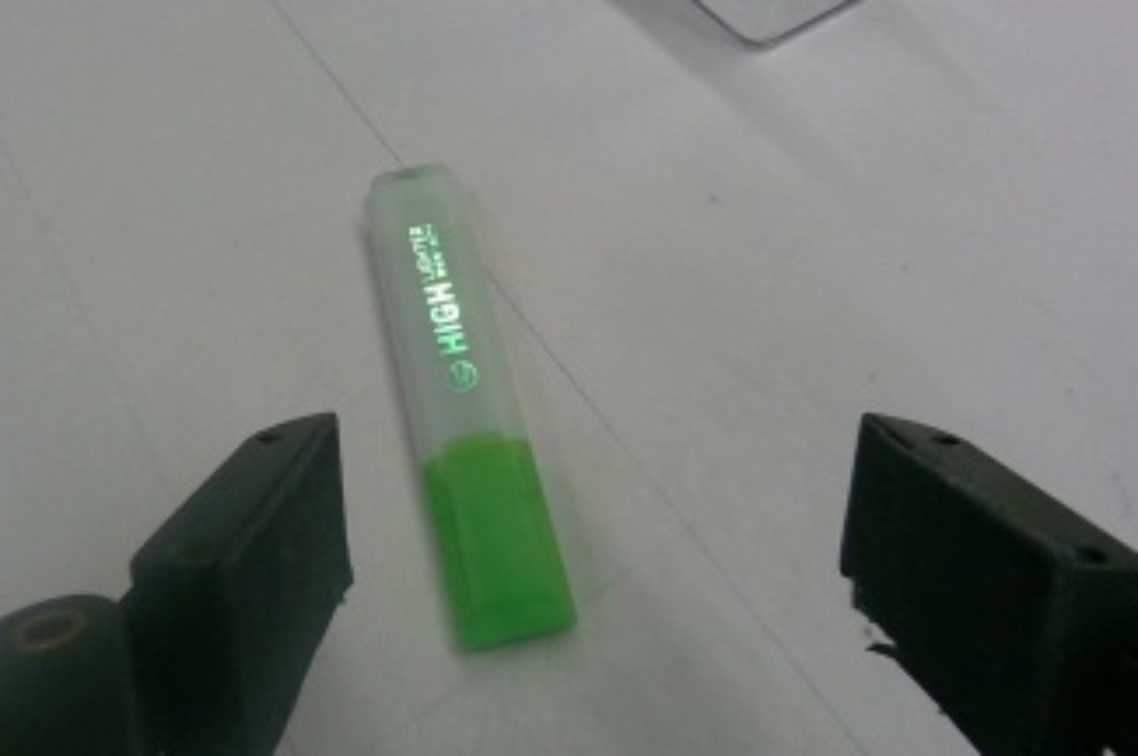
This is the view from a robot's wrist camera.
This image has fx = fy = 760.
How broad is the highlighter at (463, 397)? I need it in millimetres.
Roughly 24 mm.
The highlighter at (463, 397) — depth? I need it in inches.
Close to 6.5 in.
